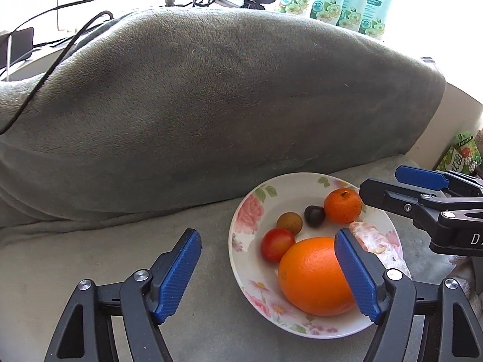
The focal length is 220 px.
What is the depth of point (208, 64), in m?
0.126
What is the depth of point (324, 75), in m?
0.181
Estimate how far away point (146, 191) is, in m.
0.180
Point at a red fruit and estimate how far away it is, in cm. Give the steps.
Pixel: (276, 242)
Endpoints: (263, 258), (287, 229)
Size in pixels = √((287 − 263)² + (258 − 229)²) = 38 px
Actual size ≈ 3.3 cm
Distance from the camera = focal length × actual size ÷ size in pixels = 220 × 3.3 ÷ 38 = 19.1 cm
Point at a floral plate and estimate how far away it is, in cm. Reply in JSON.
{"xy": [294, 192], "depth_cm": 23.9}
